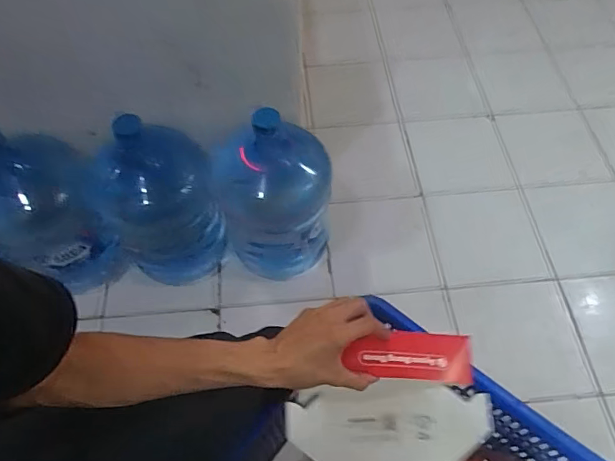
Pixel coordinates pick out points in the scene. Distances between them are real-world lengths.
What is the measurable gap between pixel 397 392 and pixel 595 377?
709mm

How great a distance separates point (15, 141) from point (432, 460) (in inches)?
37.62

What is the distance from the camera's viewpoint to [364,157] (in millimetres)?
1553

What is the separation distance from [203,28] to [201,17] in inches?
1.44

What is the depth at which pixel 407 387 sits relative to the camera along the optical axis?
0.678 meters

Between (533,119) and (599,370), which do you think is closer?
(599,370)

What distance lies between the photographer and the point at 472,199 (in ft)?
4.500

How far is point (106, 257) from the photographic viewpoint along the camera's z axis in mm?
1229

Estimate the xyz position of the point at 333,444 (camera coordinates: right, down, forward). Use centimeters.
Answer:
(3.6, 30.0, 66.4)

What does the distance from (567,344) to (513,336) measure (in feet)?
0.398

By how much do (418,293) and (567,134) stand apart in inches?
30.09

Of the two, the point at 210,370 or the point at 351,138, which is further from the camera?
the point at 351,138

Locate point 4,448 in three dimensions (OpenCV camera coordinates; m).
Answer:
(-0.300, 0.217, 0.470)

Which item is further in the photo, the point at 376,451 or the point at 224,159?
the point at 224,159

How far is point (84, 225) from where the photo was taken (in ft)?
3.447

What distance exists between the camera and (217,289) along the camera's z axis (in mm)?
1273

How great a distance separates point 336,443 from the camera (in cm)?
66.7

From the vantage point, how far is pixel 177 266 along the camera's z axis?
1.216 meters

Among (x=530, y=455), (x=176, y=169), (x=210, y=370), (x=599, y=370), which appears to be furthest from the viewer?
(x=599, y=370)

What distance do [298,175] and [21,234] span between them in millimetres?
628

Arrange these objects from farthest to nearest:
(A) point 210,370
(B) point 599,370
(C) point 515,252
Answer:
1. (C) point 515,252
2. (B) point 599,370
3. (A) point 210,370

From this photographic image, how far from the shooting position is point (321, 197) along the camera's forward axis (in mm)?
1042

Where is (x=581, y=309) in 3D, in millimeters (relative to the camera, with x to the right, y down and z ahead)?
(698, 201, 1206)
